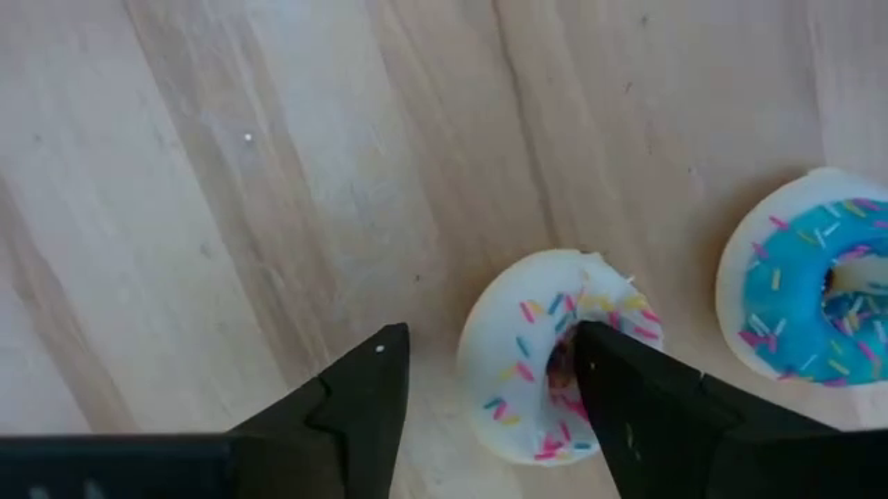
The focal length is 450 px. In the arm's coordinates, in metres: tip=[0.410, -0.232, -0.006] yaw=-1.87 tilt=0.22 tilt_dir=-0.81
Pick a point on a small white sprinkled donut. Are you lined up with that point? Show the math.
Small white sprinkled donut: pixel (545, 363)
Going straight down, the gripper lands at: (489, 332)
Error right in the picture ≈ 0.010 m
Error up in the picture ≈ -0.003 m
Picture right, in the arm's axes = (cos(yaw), sin(yaw)) = (cos(-1.87), sin(-1.87)) = (-0.295, -0.956)
Picture up, in the arm's axes = (-sin(yaw), cos(yaw)) = (0.956, -0.295)
Move = error right · picture right + error up · picture up = 0.010 · (-0.295, -0.956) + (-0.003) · (0.956, -0.295) = (-0.006, -0.009) m
Goal = tip + move = (0.410, -0.232) + (-0.006, -0.009) = (0.404, -0.241) m
Distance to move = √((-0.006)² + (-0.009)²) = 0.011 m
Lined up (within 0.02 m)? 0.011 < 0.02, so yes
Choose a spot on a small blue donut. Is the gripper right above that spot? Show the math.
Small blue donut: pixel (813, 289)
Going straight down, the gripper lands at: (489, 332)
Error right in the picture ≈ 0.064 m
Error up in the picture ≈ 0.014 m
Picture right, in the arm's axes = (cos(yaw), sin(yaw)) = (cos(-1.87), sin(-1.87)) = (-0.295, -0.956)
Picture up, in the arm's axes = (-sin(yaw), cos(yaw)) = (0.956, -0.295)
Move = error right · picture right + error up · picture up = 0.064 · (-0.295, -0.956) + 0.014 · (0.956, -0.295) = (-0.005, -0.065) m
Goal = tip + move = (0.410, -0.232) + (-0.005, -0.065) = (0.405, -0.297) m
Distance to move = √((-0.005)² + (-0.065)²) = 0.065 m
Lined up (within 0.02 m)? 0.065 ≥ 0.02, so no
